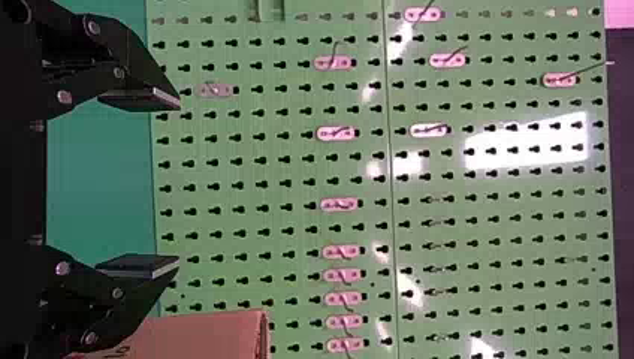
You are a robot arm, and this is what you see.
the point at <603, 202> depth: 29.1 inches.
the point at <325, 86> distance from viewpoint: 28.9 inches.
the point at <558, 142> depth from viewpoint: 28.9 inches.
